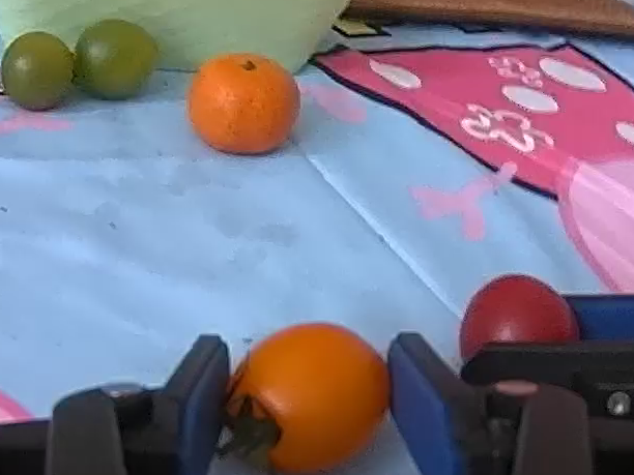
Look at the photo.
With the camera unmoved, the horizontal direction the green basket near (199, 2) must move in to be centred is right.
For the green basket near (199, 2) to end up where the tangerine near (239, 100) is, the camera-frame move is 2.0 cm right, 4.3 cm down and 3.9 cm back.
